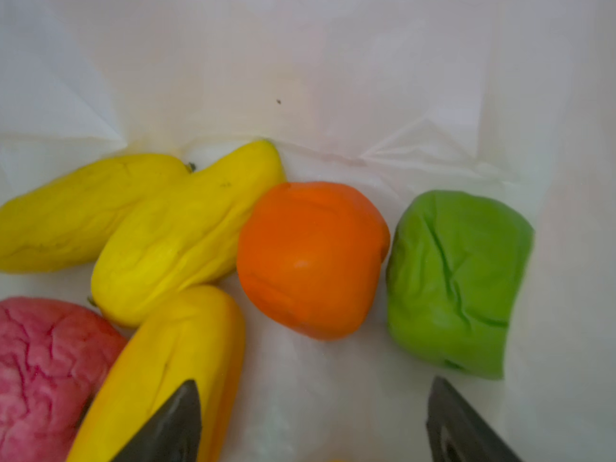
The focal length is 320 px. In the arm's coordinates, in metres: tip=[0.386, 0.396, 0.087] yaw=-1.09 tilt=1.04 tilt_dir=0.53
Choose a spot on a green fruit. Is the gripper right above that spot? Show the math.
Green fruit: pixel (463, 238)
Where the gripper would land: (322, 411)
Gap right in the picture ≈ 0.064 m
Gap up in the picture ≈ 0.055 m
Picture right, in the arm's axes = (cos(yaw), sin(yaw)) = (cos(-1.09), sin(-1.09)) = (0.462, -0.887)
Picture up, in the arm's axes = (-sin(yaw), cos(yaw)) = (0.887, 0.462)
Move = gap right × picture right + gap up × picture up = 0.064 × (0.462, -0.887) + 0.055 × (0.887, 0.462) = (0.078, -0.031) m
Target = tip + move = (0.386, 0.396) + (0.078, -0.031) = (0.464, 0.365) m
Distance to move = √(0.078² + (-0.031)²) = 0.084 m
Lined up (within 0.02 m)? 0.084 ≥ 0.02, so no
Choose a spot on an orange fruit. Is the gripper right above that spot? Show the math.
Orange fruit: pixel (314, 235)
Where the gripper would land: (322, 411)
Gap right in the picture ≈ 0.001 m
Gap up in the picture ≈ 0.058 m
Picture right, in the arm's axes = (cos(yaw), sin(yaw)) = (cos(-1.09), sin(-1.09)) = (0.462, -0.887)
Picture up, in the arm's axes = (-sin(yaw), cos(yaw)) = (0.887, 0.462)
Move = gap right × picture right + gap up × picture up = 0.001 × (0.462, -0.887) + 0.058 × (0.887, 0.462) = (0.052, 0.026) m
Target = tip + move = (0.386, 0.396) + (0.052, 0.026) = (0.438, 0.422) m
Distance to move = √(0.052² + 0.026²) = 0.058 m
Lined up (within 0.02 m)? 0.058 ≥ 0.02, so no
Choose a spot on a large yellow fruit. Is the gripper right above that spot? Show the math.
Large yellow fruit: pixel (52, 228)
Where the gripper would land: (322, 411)
Gap right in the picture ≈ -0.144 m
Gap up in the picture ≈ 0.081 m
Picture right, in the arm's axes = (cos(yaw), sin(yaw)) = (cos(-1.09), sin(-1.09)) = (0.462, -0.887)
Picture up, in the arm's axes = (-sin(yaw), cos(yaw)) = (0.887, 0.462)
Move = gap right × picture right + gap up × picture up = -0.144 × (0.462, -0.887) + 0.081 × (0.887, 0.462) = (0.005, 0.165) m
Target = tip + move = (0.386, 0.396) + (0.005, 0.165) = (0.391, 0.561) m
Distance to move = √(0.005² + 0.165²) = 0.165 m
Lined up (within 0.02 m)? 0.165 ≥ 0.02, so no
